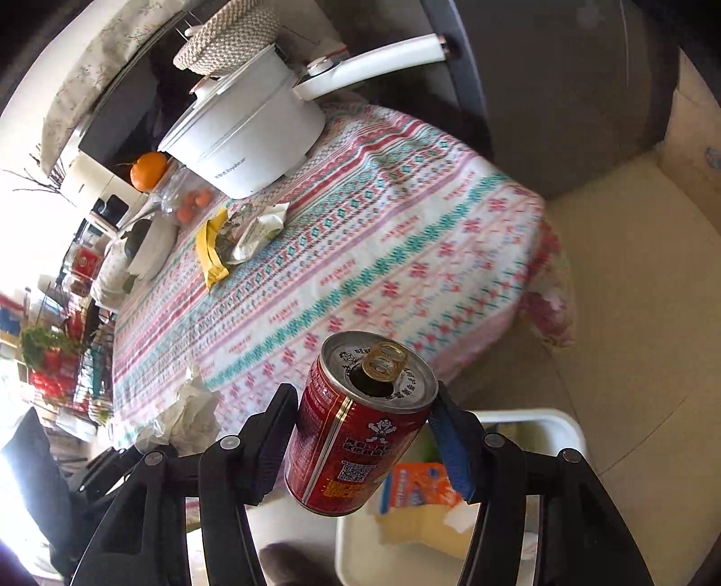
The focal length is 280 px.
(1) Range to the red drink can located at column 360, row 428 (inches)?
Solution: 3.3in.
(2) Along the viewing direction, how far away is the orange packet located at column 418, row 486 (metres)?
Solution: 0.277m.
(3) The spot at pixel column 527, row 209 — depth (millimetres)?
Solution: 170mm.
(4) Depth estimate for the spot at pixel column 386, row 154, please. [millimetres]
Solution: 284mm.
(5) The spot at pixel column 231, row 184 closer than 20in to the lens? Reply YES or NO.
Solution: YES.
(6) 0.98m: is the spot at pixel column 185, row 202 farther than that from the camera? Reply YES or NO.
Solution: NO.
